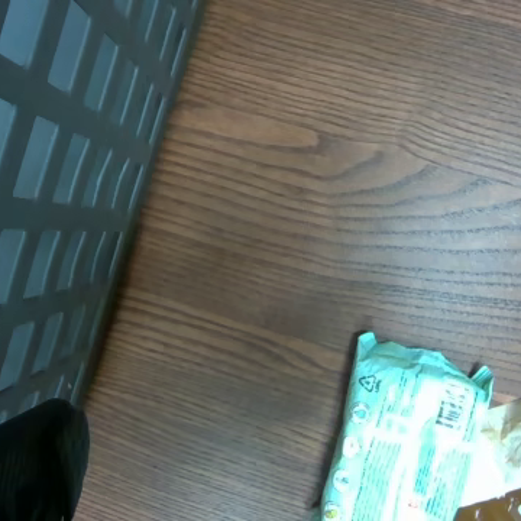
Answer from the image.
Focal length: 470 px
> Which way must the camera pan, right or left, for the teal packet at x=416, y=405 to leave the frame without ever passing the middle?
left
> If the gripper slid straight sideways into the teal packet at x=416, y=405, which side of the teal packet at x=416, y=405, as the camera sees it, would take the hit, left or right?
left
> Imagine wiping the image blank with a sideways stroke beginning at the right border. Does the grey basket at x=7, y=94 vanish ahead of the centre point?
no
